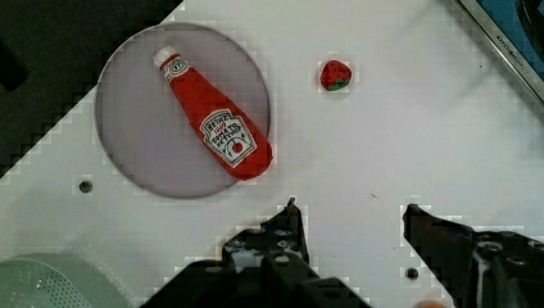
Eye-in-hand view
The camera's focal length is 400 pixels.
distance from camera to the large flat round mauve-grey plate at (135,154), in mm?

The large flat round mauve-grey plate at (135,154) sits about 533 millimeters away.

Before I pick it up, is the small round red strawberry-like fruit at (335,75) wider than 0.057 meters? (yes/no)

No

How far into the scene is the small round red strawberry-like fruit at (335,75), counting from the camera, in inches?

Around 21.7 inches.

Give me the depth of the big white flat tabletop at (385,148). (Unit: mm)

That's 564 millimeters.

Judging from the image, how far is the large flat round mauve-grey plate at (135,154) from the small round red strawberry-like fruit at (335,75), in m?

The distance is about 0.294 meters.

